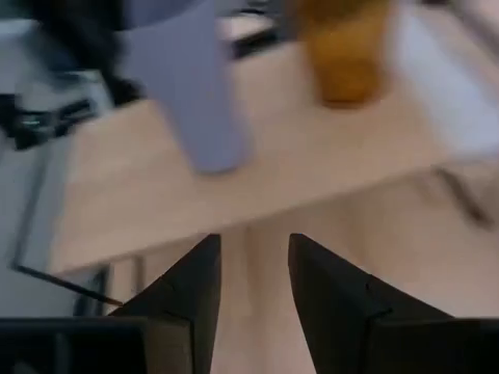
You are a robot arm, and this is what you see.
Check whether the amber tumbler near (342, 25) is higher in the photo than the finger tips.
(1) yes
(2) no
(1)
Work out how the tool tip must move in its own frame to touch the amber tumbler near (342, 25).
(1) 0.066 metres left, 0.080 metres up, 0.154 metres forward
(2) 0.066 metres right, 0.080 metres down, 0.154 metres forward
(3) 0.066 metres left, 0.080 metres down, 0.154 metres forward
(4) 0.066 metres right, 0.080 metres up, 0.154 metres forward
(4)
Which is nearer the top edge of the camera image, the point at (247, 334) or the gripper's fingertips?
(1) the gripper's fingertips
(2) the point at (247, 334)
(1)
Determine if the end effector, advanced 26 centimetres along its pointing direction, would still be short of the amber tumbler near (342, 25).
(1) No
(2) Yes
(1)
